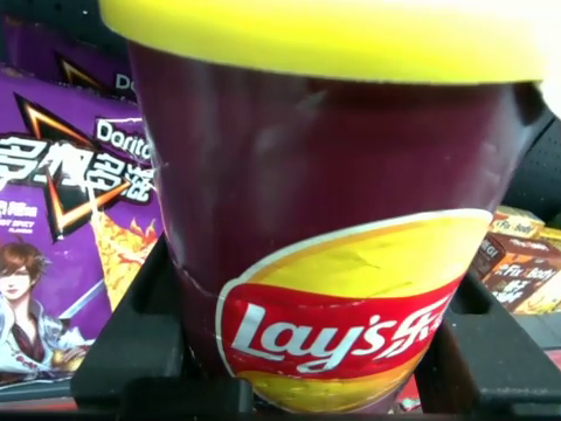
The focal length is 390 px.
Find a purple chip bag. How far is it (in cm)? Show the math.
Position in the image: (57, 227)
Edge pixels: (19, 382), (62, 87)
Size in pixels = √((62 - 19)² + (382 - 87)²) = 298 px
Actual size ≈ 20.5 cm
Depth = focal length · actual size / size in pixels = 390 · 20.5 / 298 = 26.8 cm
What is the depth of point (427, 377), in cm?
9.0
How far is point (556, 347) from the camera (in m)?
0.588
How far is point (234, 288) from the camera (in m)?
0.063
